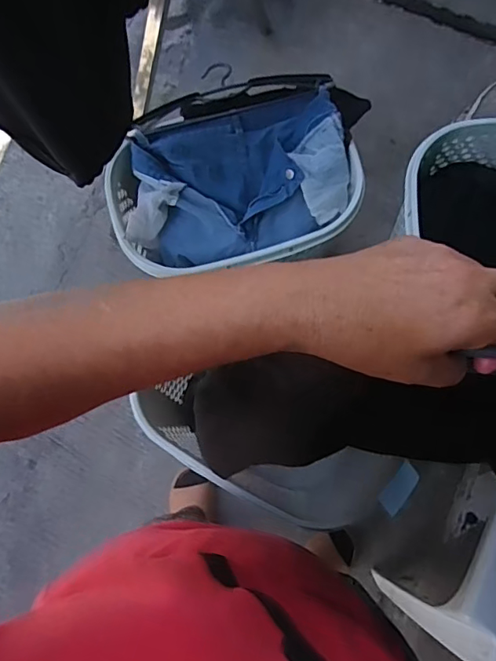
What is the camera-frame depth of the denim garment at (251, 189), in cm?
94.4
